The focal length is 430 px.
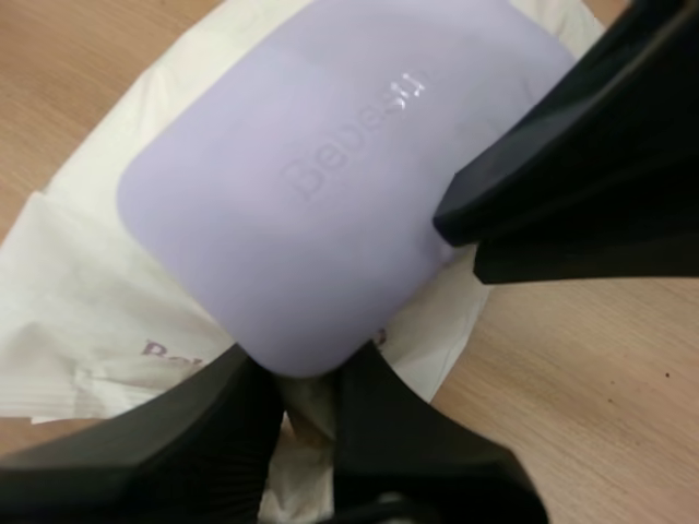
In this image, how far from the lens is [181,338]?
0.121 meters

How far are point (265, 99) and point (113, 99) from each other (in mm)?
96

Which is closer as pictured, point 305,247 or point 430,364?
point 305,247

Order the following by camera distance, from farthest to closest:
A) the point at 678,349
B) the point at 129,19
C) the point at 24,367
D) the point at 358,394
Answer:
the point at 129,19
the point at 678,349
the point at 24,367
the point at 358,394

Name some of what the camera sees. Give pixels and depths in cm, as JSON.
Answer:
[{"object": "flat lilac plastic lid", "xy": [296, 186], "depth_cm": 8.8}, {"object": "light wooden table", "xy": [590, 382], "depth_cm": 13.4}]

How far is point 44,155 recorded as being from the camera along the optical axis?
143 mm

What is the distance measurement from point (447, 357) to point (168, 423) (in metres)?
0.089

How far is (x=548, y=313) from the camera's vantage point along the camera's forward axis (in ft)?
0.462

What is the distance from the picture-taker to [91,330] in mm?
118

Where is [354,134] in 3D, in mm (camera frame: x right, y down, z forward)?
(-1, -27, 90)

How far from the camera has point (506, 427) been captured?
127 millimetres

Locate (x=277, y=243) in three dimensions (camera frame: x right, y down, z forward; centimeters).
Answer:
(-1.6, -0.3, 8.7)

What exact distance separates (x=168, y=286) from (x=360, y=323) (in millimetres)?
59

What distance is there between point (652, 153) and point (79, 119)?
171 mm

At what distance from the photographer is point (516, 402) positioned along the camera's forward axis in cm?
13.0

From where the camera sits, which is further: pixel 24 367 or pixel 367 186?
pixel 24 367

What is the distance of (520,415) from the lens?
128 millimetres

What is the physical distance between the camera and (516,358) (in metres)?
0.134
